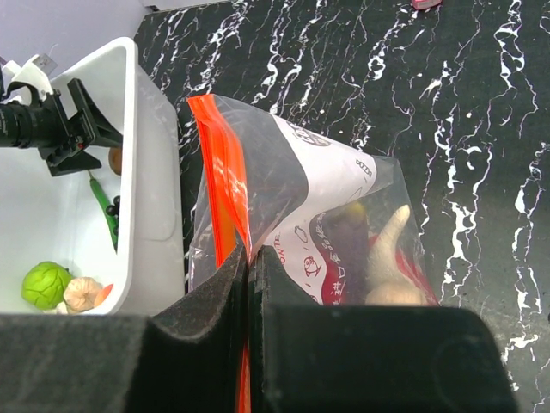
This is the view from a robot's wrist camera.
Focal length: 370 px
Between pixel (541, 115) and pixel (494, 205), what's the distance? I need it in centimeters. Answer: 11.7 centimeters
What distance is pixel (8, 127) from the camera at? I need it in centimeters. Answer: 46.0 centimeters
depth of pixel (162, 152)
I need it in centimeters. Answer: 53.4 centimeters
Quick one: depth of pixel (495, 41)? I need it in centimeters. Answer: 46.5 centimeters
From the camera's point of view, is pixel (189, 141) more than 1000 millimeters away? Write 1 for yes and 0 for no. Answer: 0
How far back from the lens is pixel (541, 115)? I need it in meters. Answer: 0.407 meters
